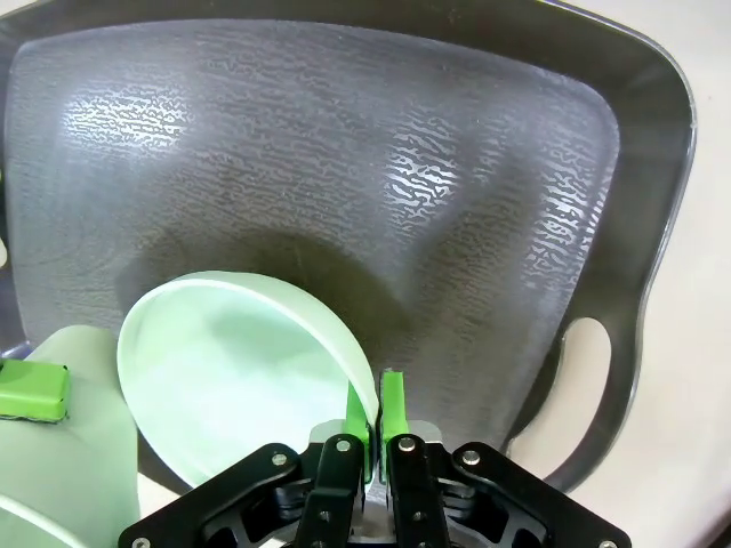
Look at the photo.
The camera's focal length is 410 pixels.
Give me the depth of the bowl at pixel (x=240, y=365).
Options: 17.1 cm | 8.7 cm
-> 17.1 cm
Which object lies further away from the lens, the surface at (x=218, y=151) or the surface at (x=73, y=191)?
Options: the surface at (x=73, y=191) | the surface at (x=218, y=151)
-> the surface at (x=73, y=191)
What's the 3D distance the surface at (x=306, y=523) to the surface at (x=424, y=506)?
Options: 0.9 cm | 1.5 cm | 4.2 cm | 2.5 cm
-> 2.5 cm
Where along the depth axis is the surface at (x=706, y=263), counting from the camera?
Options: 13.4 cm | 2.6 cm | 7.7 cm | 4.4 cm
-> 13.4 cm
